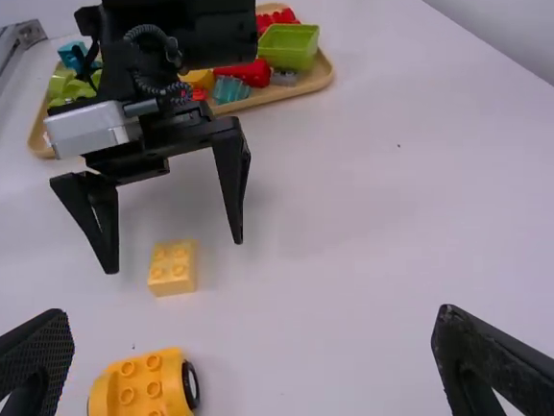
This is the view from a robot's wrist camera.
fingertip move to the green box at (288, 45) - right 1.9 inches, up 1.2 inches, forward 16.9 inches
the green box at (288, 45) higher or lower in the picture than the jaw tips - higher
